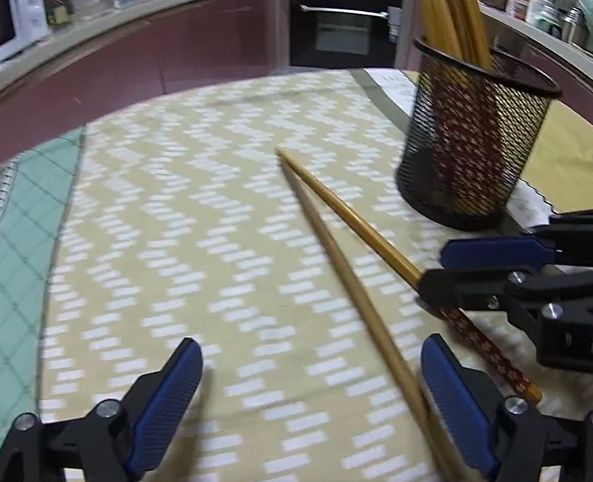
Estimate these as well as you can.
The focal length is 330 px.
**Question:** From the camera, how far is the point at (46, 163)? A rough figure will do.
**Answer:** 23 cm.

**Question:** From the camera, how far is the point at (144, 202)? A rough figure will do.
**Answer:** 20 cm.

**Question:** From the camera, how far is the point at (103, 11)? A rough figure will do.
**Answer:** 76 cm.

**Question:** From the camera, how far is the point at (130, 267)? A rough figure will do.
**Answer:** 16 cm.

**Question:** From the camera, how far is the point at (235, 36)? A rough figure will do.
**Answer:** 143 cm.

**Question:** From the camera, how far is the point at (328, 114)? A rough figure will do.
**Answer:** 28 cm.

